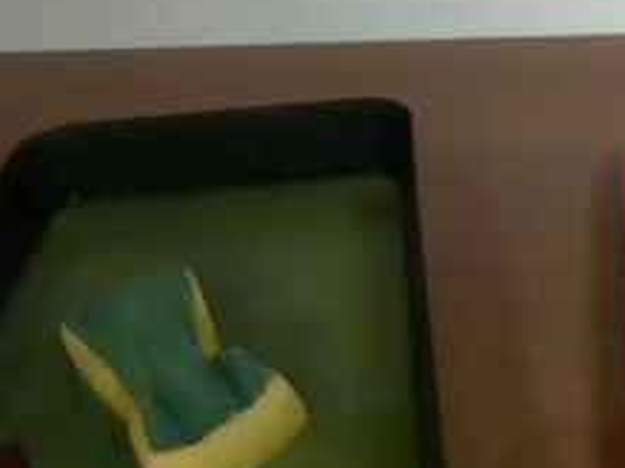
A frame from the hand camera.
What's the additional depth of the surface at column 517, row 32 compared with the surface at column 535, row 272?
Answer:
about 21.0 cm
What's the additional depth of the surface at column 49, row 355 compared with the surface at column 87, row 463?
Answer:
about 5.4 cm
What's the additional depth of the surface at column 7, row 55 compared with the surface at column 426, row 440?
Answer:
about 36.5 cm
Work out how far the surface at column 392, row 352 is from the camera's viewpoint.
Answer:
about 36.1 cm
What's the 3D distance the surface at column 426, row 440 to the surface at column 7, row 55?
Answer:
about 47.9 cm
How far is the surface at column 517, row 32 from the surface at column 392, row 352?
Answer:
about 32.2 cm
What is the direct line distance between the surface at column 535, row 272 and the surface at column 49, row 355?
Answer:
about 19.8 cm
